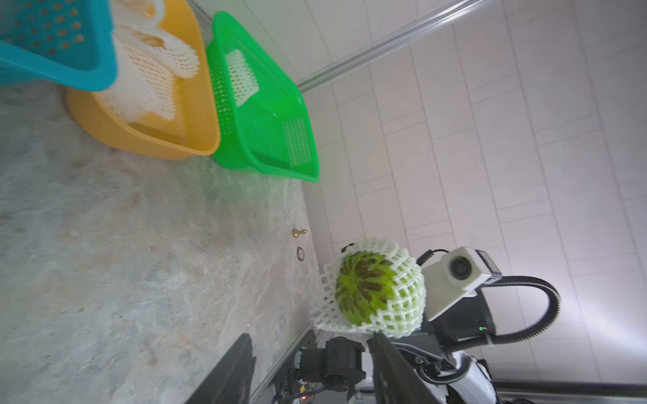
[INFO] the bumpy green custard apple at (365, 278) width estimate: 2.0 inches.
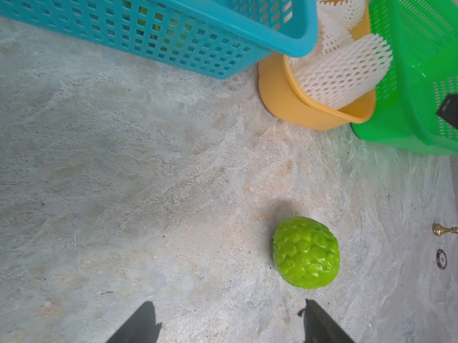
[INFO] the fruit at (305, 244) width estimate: 2.6 inches.
